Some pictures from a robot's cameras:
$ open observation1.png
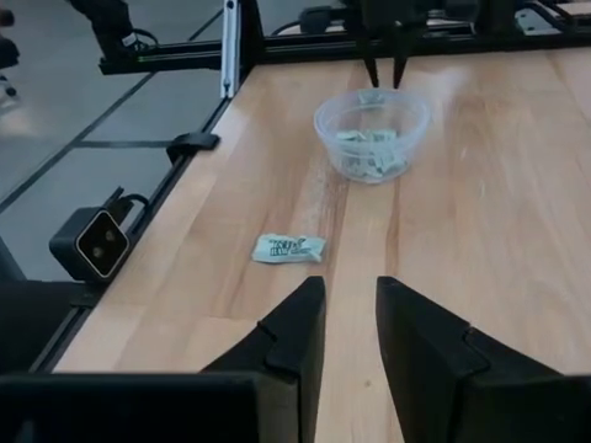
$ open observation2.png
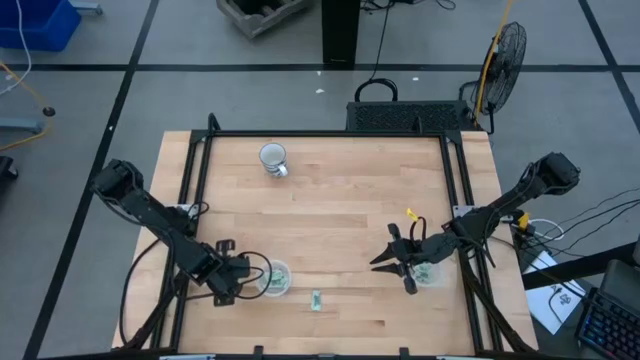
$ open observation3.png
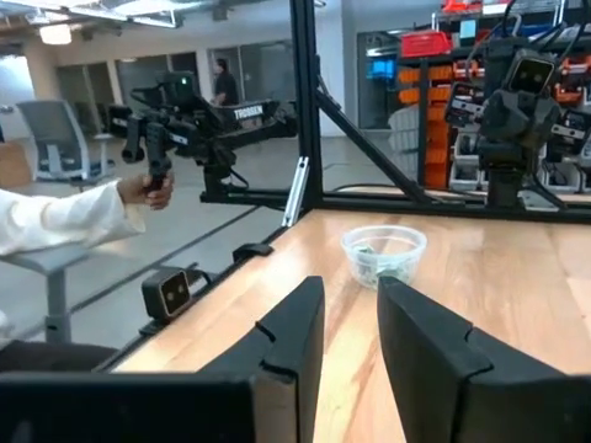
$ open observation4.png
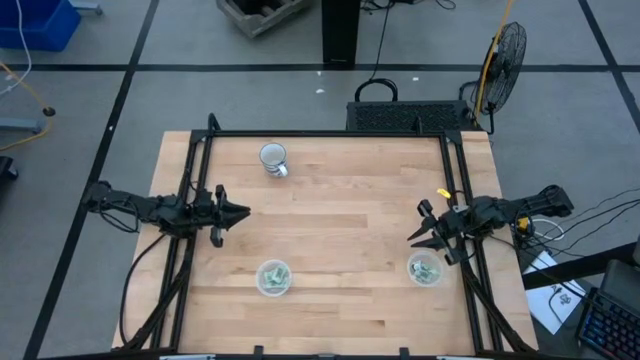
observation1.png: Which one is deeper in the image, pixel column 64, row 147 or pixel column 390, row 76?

pixel column 64, row 147

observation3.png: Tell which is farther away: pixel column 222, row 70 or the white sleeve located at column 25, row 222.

pixel column 222, row 70

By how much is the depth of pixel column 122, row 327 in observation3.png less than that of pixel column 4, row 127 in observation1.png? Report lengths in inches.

30.9 inches

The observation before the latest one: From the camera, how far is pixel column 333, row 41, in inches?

196.0 inches

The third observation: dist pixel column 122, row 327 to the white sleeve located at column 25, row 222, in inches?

58.0 inches

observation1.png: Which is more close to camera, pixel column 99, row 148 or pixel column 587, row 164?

pixel column 587, row 164

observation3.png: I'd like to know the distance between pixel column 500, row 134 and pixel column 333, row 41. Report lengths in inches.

195.7 inches

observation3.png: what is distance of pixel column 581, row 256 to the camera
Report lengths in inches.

20.5 inches

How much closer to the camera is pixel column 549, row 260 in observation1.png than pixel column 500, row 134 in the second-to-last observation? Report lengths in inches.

8.8 inches

